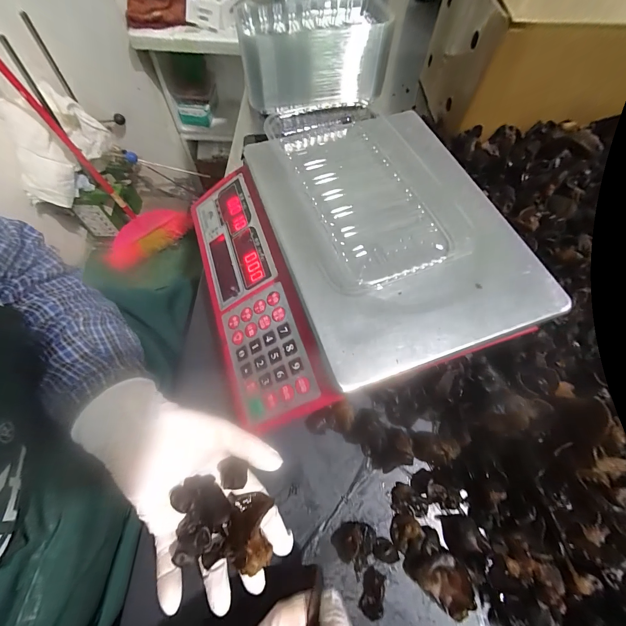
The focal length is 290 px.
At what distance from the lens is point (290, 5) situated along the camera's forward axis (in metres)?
0.49

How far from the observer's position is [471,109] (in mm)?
428

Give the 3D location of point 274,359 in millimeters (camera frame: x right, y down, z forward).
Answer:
(-36, 43, 272)

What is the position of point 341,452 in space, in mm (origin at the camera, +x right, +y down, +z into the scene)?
(29, 141, 295)

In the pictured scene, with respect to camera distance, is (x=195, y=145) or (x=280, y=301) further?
(x=195, y=145)

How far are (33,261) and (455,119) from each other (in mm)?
570

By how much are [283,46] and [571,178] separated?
428 millimetres

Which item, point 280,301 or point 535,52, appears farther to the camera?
point 535,52

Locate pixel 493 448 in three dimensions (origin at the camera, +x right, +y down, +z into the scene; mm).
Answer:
(168, 126, 272)

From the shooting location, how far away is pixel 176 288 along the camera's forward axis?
16.51 inches

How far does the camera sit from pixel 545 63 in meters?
0.35

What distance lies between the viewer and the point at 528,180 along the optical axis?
0.36 m

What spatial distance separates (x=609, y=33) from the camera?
0.32 meters

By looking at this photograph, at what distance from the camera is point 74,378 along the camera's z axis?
0.23 meters

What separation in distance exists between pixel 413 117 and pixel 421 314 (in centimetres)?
25.9

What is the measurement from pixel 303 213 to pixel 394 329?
145 mm

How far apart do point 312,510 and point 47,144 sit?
50.87 inches

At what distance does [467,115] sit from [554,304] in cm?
34.5

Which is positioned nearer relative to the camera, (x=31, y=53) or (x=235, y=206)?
(x=235, y=206)

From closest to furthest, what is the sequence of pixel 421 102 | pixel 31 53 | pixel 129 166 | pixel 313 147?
pixel 313 147 < pixel 421 102 < pixel 31 53 < pixel 129 166

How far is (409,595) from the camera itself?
250mm

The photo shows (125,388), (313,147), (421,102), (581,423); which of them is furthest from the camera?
(421,102)

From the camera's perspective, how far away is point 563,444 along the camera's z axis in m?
0.27
